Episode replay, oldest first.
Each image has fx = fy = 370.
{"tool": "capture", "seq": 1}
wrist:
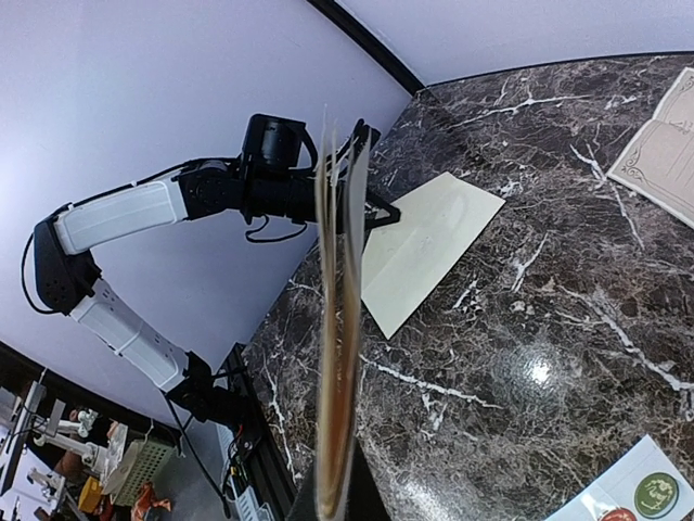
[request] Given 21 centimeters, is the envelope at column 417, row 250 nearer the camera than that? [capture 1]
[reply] No
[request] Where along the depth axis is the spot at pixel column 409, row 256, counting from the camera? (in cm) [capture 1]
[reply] The depth is 49.6 centimeters.
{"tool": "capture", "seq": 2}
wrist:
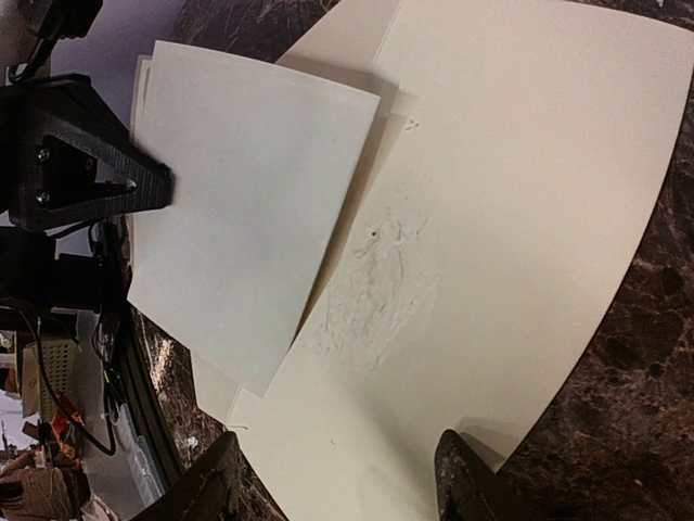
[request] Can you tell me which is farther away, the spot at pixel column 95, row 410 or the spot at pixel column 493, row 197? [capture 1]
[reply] Farther: the spot at pixel column 95, row 410
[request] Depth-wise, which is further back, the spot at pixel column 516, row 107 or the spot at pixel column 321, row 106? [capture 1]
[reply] The spot at pixel column 321, row 106 sits farther back.
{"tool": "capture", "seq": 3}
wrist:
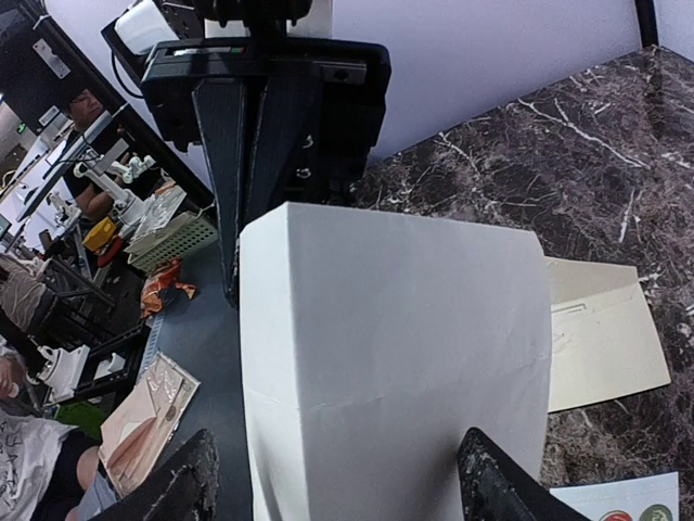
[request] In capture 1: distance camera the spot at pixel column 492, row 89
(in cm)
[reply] 53.8 centimeters.
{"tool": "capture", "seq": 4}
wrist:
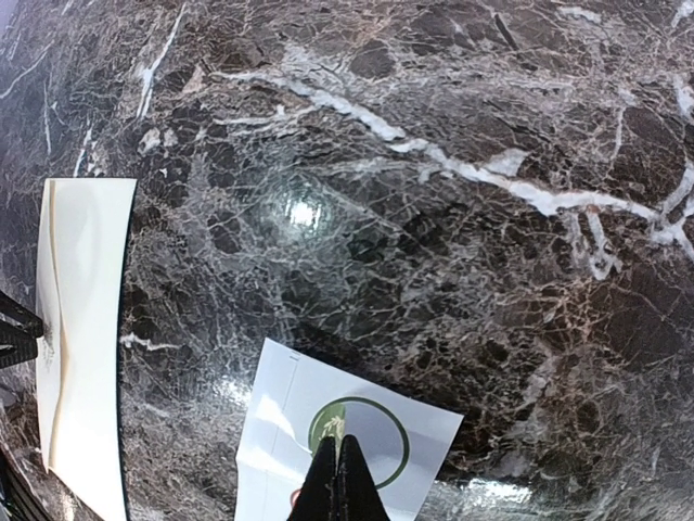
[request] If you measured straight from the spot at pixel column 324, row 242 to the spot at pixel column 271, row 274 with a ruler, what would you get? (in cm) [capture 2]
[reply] My estimate is 2.7 centimeters.
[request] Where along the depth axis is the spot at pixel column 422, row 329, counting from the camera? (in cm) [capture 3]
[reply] 9.5 centimeters or so.
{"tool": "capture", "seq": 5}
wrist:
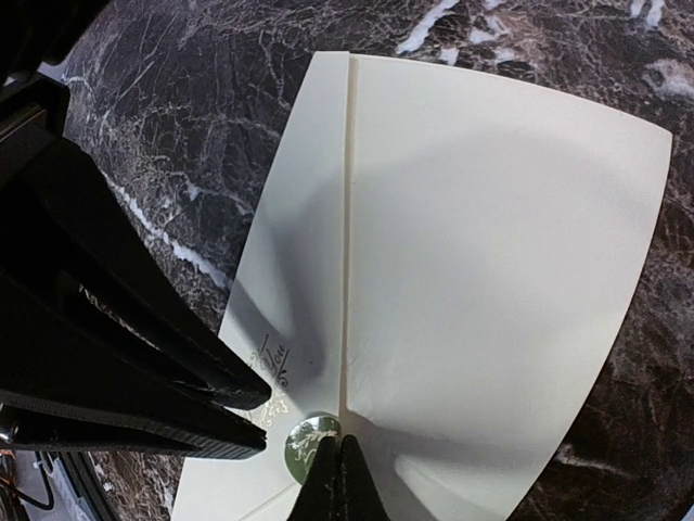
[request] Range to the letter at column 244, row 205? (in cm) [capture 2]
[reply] The camera is 13.9 centimeters from the letter at column 244, row 205.
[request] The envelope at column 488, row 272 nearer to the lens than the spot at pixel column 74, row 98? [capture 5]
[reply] Yes
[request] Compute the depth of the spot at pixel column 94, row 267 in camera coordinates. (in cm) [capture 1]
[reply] Close to 45.2 centimeters.
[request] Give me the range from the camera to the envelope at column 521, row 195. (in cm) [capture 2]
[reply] I'd say 9.0 centimeters.
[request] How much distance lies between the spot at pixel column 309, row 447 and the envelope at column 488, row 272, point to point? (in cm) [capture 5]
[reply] Around 7.1 centimeters.
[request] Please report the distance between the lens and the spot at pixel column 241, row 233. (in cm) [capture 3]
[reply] Estimated at 10.6 centimeters.
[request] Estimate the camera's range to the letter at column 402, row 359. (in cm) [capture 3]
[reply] Close to 9.1 centimeters.
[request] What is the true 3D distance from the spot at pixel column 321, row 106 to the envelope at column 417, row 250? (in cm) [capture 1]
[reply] approx 43.0 centimeters
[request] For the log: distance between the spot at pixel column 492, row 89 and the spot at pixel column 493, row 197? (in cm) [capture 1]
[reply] About 24.6 centimeters, straight-line.
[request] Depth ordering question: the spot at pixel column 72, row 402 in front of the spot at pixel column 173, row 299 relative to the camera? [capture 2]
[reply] No
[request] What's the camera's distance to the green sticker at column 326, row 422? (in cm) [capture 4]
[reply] It's about 11.8 centimeters away.
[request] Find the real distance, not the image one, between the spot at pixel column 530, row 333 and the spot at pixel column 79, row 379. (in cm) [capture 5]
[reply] Looks like 9.2 centimeters.
